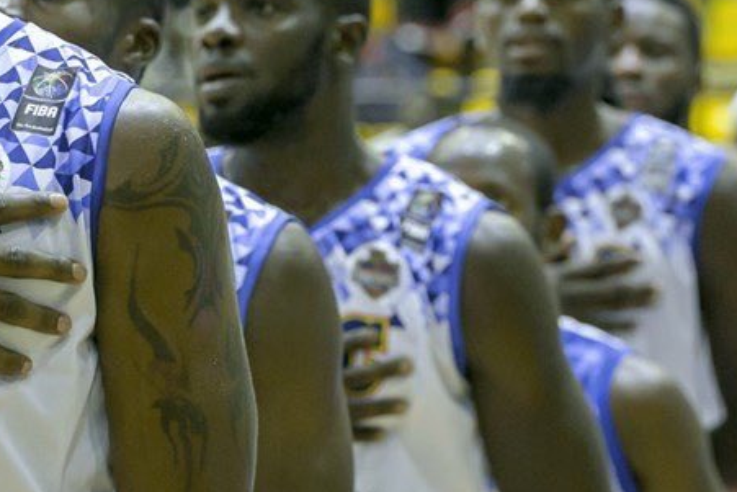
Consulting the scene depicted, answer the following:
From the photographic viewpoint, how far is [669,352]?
21.4ft

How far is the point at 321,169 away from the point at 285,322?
99cm

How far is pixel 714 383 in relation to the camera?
263 inches

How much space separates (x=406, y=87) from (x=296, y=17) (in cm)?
861

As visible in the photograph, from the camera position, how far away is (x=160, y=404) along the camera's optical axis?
9.70ft

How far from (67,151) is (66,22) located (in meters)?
1.53

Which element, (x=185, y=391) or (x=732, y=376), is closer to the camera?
(x=185, y=391)

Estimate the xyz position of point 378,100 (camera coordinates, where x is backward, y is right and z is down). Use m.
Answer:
(-13.36, 0.05, -0.72)

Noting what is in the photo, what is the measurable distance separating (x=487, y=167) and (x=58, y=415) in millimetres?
2680

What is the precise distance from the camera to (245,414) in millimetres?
3025

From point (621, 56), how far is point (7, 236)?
5026 mm

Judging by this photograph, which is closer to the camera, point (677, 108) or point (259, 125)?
point (259, 125)

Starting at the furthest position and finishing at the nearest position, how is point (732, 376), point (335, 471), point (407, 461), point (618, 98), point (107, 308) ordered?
point (618, 98) → point (732, 376) → point (407, 461) → point (335, 471) → point (107, 308)

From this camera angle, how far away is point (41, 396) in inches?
114

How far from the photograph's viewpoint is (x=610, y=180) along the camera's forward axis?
6.48m

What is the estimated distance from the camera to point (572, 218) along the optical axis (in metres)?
6.46

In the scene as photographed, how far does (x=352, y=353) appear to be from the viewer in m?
4.88

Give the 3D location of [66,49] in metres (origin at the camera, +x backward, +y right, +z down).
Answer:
(-3.10, -0.35, -0.23)

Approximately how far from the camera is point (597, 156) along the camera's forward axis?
6.51 metres

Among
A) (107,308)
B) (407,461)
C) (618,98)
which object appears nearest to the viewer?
(107,308)

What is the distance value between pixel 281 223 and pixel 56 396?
4.06 feet

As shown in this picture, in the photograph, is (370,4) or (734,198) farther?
(734,198)

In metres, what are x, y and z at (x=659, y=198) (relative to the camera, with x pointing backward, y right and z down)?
(-6.48, 0.70, -0.11)
